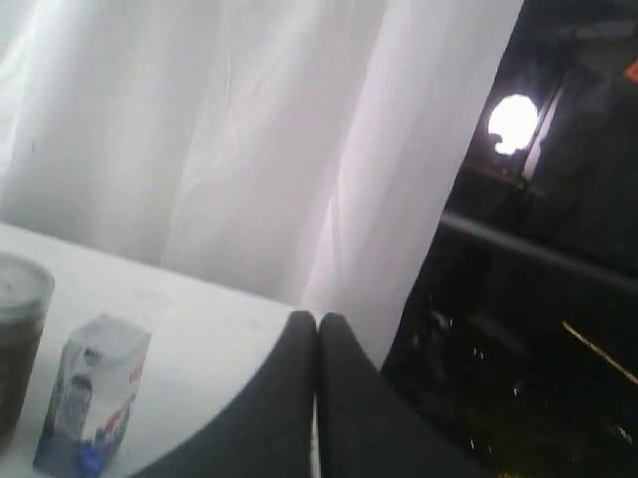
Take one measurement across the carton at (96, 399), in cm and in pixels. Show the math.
Actual size ~ 5.5 cm
Opposite edges: (53, 388), (130, 409)
Size in pixels = sqrt((130 - 53)**2 + (409 - 388)**2) = 80 px
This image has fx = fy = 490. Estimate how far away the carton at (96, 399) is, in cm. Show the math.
Distance from the camera = focal length * actual size / size in pixels = 490 * 5.5 / 80 = 33.7 cm
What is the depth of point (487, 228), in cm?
117.3
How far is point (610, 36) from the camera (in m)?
1.115
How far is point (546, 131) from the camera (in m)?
1.146
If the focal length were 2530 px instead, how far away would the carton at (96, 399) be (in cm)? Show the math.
Distance from the camera = focal length * actual size / size in pixels = 2530 * 5.5 / 80 = 173.9 cm
